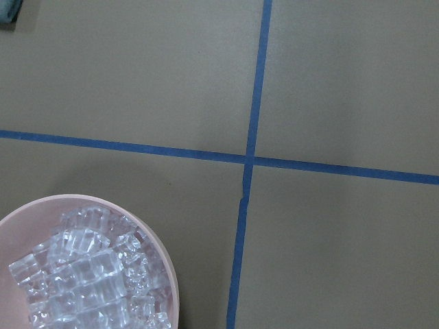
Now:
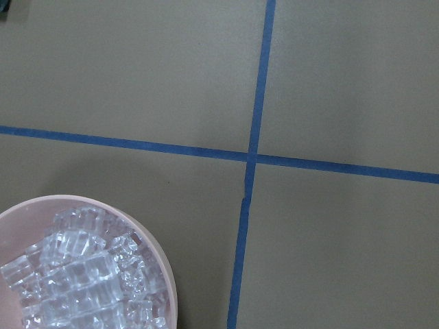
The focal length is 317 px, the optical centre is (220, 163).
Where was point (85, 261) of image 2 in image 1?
[90, 258]
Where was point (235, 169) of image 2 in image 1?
[234, 171]
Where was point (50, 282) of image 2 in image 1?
[57, 278]
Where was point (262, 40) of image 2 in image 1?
[258, 49]
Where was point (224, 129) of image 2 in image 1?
[223, 133]
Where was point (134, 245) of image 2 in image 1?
[138, 243]
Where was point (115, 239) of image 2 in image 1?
[119, 237]
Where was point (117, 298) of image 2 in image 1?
[121, 294]
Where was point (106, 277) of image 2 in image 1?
[111, 274]
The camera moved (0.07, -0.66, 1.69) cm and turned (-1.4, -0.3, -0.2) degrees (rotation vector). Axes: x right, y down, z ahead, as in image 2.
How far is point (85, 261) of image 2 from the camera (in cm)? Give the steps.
In image 1: (90, 258)
Lens distortion: small
Without the rotation = (90, 258) rotated by (1.4, 0.3, 0.2) degrees = (93, 249)
Parallax in y = 249 - 261 = -12 px
Pixels from centre = 249 - 163 = 86 px
Depth = (focal length * move down - pixels from centre * move ahead) / parallax = (317 * (-0.66) - 86 * 1.69) / (-12) = (-209.22 - 145.34) / (-12) = -354.56 / (-12) = 29.5 cm
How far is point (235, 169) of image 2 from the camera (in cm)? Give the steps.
In image 1: (234, 171)
Lens distortion: small
Without the rotation = (234, 171) rotated by (1.4, 0.3, 0.2) degrees = (236, 163)
Parallax in y = 163 - 169 = -6 px, too small to triangulate
Depth ~ 35.4 cm
